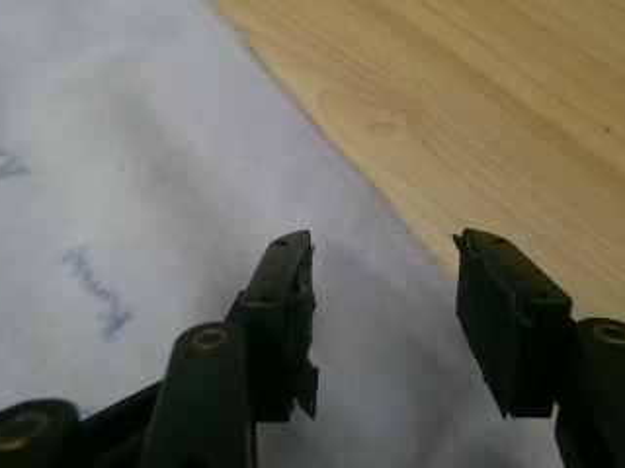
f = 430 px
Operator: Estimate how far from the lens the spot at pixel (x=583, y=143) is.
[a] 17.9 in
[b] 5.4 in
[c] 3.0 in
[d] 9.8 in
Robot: [b]
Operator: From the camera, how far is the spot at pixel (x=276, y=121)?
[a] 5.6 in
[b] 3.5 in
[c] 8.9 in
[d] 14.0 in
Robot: [a]
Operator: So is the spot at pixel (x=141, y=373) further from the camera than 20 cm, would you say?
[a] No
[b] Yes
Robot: [a]
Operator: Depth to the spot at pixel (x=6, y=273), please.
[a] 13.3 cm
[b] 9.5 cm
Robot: [a]
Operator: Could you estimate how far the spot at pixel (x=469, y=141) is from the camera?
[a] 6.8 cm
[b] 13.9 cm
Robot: [b]
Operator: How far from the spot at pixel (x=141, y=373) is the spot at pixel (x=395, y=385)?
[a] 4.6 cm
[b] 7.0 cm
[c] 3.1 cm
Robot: [b]
